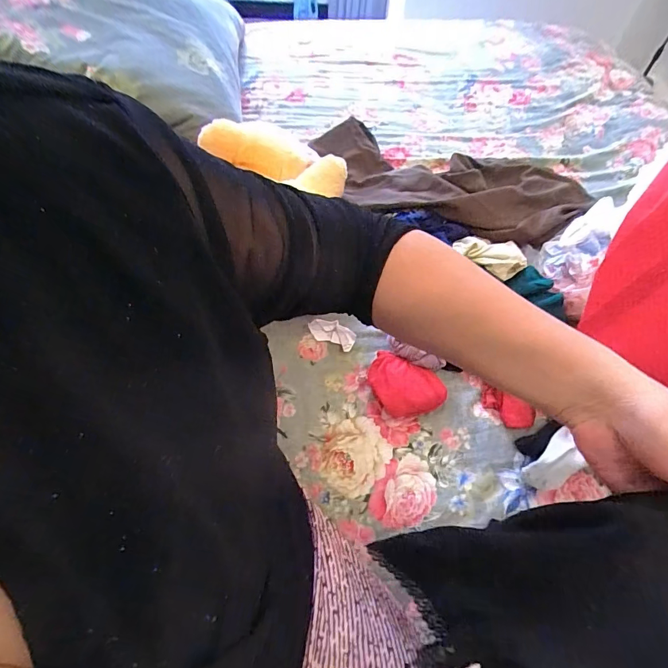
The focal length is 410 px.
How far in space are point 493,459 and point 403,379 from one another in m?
0.158

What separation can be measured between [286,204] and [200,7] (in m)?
1.088

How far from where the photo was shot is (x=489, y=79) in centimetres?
108.2

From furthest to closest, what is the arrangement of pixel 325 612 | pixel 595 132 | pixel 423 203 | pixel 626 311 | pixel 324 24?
pixel 324 24 → pixel 595 132 → pixel 423 203 → pixel 626 311 → pixel 325 612

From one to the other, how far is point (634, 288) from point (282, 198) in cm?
44.2

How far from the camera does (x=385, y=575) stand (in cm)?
50.8

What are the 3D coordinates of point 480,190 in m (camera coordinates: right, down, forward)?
(0.263, -0.257, 0.728)

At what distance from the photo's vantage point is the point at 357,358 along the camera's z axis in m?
0.632

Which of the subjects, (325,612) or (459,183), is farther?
(459,183)

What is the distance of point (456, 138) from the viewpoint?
93.6 centimetres

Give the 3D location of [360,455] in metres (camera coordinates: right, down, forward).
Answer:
(0.036, 0.166, 0.554)

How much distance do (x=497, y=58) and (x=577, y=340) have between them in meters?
1.487

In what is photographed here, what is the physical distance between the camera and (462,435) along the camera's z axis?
0.556 meters

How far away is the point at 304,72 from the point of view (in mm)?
1307

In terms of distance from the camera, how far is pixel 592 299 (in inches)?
21.13

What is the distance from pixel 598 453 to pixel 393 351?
370 mm

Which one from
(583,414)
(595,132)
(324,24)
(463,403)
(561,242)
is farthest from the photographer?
(324,24)

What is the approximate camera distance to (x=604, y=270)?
503 millimetres

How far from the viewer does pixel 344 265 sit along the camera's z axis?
30.9 centimetres

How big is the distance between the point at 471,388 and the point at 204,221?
1.607ft

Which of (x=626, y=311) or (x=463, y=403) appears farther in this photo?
(x=463, y=403)

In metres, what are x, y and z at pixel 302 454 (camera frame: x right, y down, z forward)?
(-0.044, 0.168, 0.565)

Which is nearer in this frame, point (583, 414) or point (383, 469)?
point (583, 414)
